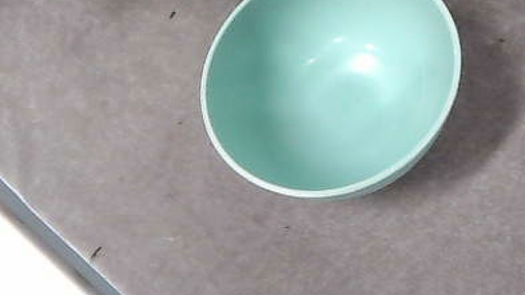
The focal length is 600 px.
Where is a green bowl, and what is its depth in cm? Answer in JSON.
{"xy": [331, 72], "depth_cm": 33.1}
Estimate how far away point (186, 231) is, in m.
0.34
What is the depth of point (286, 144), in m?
0.32
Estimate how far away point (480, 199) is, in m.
0.29
